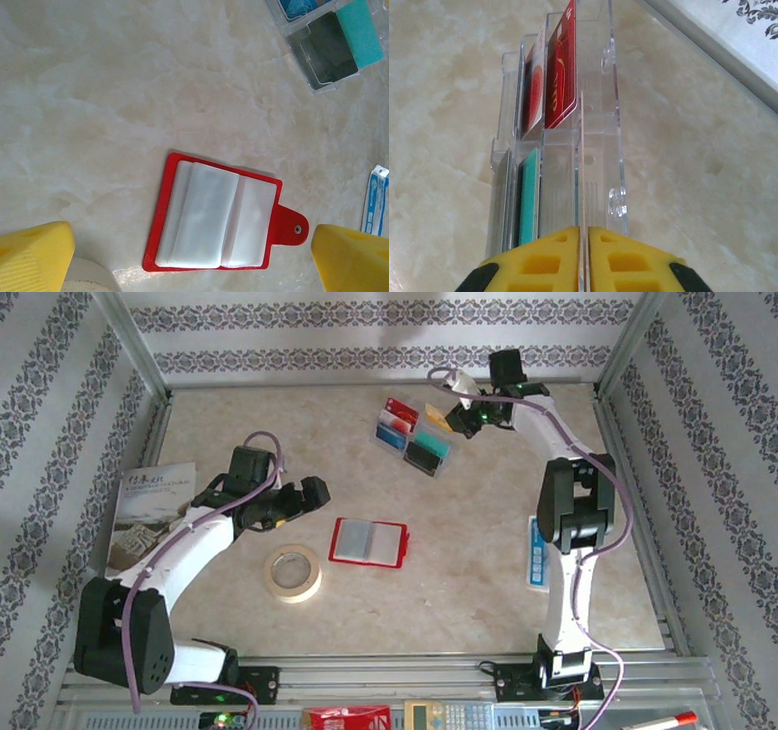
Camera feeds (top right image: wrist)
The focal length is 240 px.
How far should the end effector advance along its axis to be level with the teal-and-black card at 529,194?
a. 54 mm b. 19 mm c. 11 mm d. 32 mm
a
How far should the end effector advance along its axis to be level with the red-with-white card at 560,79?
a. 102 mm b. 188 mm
a
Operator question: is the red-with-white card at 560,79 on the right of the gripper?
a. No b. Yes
a
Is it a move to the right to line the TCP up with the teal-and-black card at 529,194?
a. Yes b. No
b
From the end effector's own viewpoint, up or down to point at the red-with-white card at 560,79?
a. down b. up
b
